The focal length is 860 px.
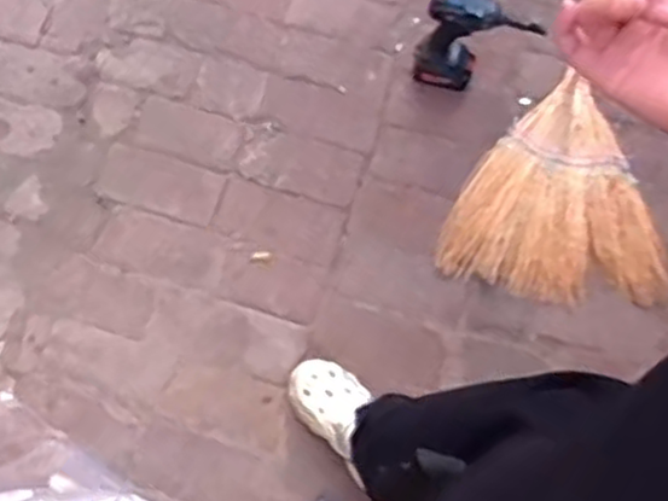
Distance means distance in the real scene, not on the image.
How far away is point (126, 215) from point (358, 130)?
47.6 centimetres

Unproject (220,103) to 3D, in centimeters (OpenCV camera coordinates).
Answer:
(-22.2, -28.8, 166.3)

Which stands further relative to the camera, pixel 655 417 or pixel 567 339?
pixel 567 339

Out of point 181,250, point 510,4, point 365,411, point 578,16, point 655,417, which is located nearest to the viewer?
point 655,417

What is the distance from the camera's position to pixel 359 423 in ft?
4.551

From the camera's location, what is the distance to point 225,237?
158.8 centimetres

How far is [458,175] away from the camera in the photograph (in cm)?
165.9

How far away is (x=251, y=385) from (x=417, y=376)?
29.3 centimetres

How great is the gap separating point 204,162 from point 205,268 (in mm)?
206

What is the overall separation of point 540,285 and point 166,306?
0.677 m

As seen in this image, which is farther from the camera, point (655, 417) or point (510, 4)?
point (510, 4)

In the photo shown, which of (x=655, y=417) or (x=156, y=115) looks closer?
(x=655, y=417)

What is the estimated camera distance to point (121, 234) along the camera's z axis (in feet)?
5.156

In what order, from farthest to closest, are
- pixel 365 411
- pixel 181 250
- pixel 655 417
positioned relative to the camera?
pixel 181 250 → pixel 365 411 → pixel 655 417

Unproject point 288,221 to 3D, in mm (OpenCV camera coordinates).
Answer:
(-87, -55, 1613)

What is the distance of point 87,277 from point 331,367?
47.0 cm

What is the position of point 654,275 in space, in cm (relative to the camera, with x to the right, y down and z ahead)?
(58.7, 4.4, 165.2)

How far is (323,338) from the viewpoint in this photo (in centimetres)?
155.4

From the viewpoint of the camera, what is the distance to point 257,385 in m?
1.526

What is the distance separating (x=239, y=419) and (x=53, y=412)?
31.9cm

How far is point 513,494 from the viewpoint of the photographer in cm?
45.4

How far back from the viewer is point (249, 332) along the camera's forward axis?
5.091 ft

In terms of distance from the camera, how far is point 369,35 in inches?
67.83
